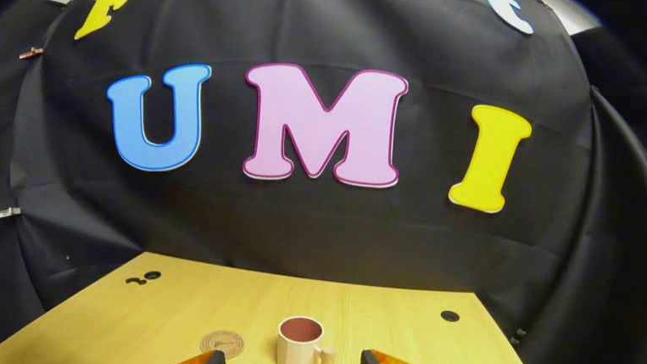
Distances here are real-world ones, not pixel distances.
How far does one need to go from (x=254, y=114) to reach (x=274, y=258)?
0.441m

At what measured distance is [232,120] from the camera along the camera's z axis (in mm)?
604

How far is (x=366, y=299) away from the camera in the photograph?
2.116 ft

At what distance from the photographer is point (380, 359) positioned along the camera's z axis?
0.111 m

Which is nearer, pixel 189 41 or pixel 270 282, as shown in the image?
pixel 189 41

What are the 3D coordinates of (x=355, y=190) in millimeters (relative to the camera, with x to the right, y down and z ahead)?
(76, 21, 641)

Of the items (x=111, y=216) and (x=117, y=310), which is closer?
(x=117, y=310)

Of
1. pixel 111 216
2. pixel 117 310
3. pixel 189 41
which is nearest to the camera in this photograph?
pixel 117 310

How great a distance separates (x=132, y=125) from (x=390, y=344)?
87.8 cm

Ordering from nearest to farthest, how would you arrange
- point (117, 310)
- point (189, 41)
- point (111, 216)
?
point (117, 310) < point (189, 41) < point (111, 216)

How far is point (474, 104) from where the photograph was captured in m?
0.572

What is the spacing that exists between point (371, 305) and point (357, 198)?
30.7cm

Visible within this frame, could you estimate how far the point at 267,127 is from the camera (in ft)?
1.993

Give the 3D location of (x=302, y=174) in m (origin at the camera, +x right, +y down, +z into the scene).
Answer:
(-0.049, -0.021, 0.636)

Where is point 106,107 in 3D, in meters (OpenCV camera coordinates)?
(-0.605, -0.290, 0.581)

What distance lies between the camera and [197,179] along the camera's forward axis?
2.149ft

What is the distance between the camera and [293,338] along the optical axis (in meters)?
0.403

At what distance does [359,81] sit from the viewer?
582 millimetres

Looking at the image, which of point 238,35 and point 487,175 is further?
point 487,175

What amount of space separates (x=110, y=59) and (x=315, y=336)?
959 mm

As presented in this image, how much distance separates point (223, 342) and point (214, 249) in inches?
14.85

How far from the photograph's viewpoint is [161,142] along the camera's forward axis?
61.6cm

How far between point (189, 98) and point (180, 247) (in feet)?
1.699
